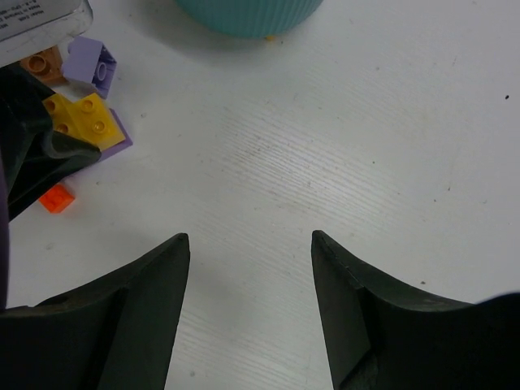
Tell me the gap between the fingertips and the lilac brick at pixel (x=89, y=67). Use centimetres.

17.5 cm.

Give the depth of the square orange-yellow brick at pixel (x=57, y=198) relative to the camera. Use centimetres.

23.4 cm.

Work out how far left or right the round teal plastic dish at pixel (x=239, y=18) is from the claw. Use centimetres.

Left by 0.9 cm.

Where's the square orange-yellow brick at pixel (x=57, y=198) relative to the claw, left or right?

Left.

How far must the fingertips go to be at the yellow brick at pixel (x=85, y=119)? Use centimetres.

14.6 cm.

